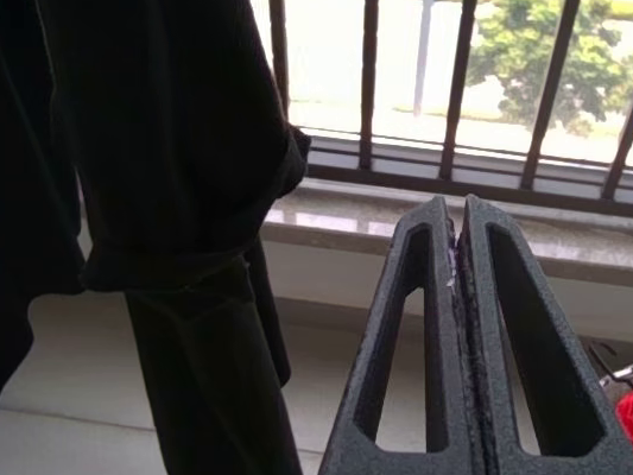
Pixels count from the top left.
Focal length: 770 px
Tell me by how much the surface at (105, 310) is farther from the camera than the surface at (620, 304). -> 0.23 m.
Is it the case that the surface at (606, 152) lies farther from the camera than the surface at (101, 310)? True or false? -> False.
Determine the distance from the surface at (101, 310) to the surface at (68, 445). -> 0.27 m.
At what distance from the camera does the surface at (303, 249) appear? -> 1.28 m.
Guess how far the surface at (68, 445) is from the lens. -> 1.30 m.
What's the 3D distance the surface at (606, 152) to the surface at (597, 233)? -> 0.13 m.
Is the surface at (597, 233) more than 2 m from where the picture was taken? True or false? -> False.
